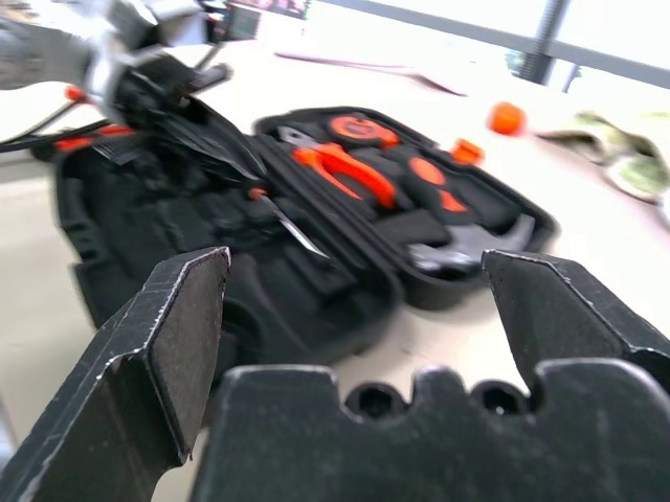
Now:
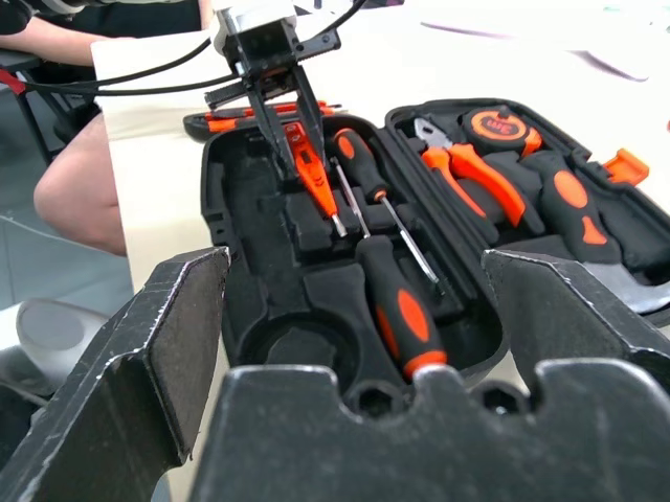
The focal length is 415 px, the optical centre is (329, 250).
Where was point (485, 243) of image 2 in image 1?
[367, 221]
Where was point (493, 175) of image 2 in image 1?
[362, 166]
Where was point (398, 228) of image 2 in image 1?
[280, 219]
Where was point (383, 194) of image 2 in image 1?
[262, 192]
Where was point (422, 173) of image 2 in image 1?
[297, 170]
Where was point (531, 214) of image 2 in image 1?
[400, 195]
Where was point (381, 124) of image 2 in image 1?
[250, 133]
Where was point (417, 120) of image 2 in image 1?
[283, 128]
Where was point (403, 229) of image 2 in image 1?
[286, 220]
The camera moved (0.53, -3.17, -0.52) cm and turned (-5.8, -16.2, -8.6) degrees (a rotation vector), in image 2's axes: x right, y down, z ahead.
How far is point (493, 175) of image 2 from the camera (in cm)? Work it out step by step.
Match in image 1: (362, 166)
Lens distortion: small
Without the rotation = (362, 166) rotated by (5.8, 16.2, 8.6) degrees = (506, 129)
Shift in y = 129 - 175 = -46 px
Pixels from centre = 129 - 250 = -121 px
Depth = (focal length * move down - pixels from centre * move ahead) / shift = (415 * (-3.17) - (-121) * (-0.52)) / (-46) = (-1315.55 - 62.92) / (-46) = -1378.47 / (-46) = 30.0 cm
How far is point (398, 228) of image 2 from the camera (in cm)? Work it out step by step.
Match in image 1: (280, 219)
Lens distortion: small
Without the rotation = (280, 219) rotated by (5.8, 16.2, 8.6) degrees = (407, 178)
Shift in y = 178 - 228 = -50 px
Pixels from centre = 178 - 250 = -72 px
Depth = (focal length * move down - pixels from centre * move ahead) / shift = (415 * (-3.17) - (-72) * (-0.52)) / (-50) = (-1315.55 - 37.44) / (-50) = -1352.99 / (-50) = 27.1 cm
